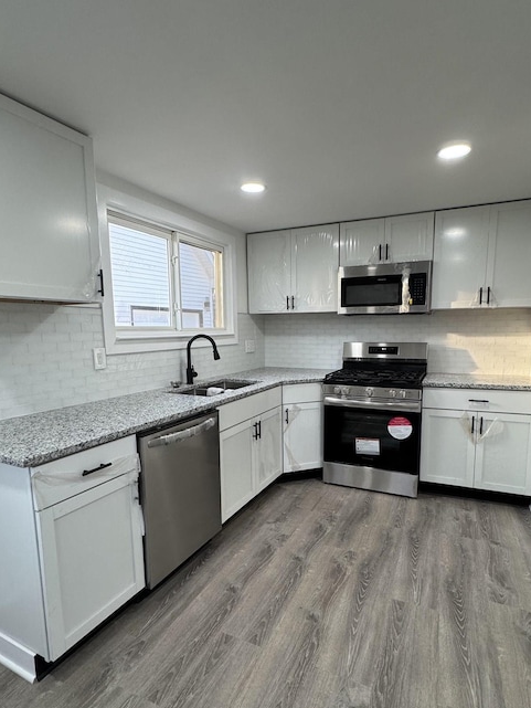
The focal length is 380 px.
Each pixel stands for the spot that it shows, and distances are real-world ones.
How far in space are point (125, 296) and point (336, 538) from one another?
2.15 meters

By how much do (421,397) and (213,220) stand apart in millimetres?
2311

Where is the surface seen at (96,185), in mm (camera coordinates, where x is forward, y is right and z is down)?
(2389, -999, -990)

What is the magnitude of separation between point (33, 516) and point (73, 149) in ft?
5.48

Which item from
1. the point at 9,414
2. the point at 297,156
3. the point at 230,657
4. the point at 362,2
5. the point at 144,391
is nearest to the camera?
the point at 362,2

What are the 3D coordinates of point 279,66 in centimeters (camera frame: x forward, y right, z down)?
(150, 6, -105)

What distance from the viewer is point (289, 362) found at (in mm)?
4181

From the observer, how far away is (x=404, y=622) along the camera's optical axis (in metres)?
1.68

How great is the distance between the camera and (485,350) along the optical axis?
3.34 metres

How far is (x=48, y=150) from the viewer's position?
1840 mm

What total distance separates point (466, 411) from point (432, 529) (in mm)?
961

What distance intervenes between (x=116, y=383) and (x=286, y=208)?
1889 millimetres

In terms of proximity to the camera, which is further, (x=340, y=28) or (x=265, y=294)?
(x=265, y=294)

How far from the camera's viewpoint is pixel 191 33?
1.34 meters

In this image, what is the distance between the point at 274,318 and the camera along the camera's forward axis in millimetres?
4233

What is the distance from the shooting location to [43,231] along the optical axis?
1.80 metres

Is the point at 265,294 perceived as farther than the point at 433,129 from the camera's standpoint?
Yes

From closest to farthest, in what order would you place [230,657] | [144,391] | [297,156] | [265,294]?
[230,657]
[297,156]
[144,391]
[265,294]

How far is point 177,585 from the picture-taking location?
2006mm

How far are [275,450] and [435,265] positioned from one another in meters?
2.05

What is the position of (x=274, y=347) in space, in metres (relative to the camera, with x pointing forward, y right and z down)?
(4.25, 0.10, -0.05)

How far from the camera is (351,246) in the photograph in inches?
138

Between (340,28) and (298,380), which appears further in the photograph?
(298,380)
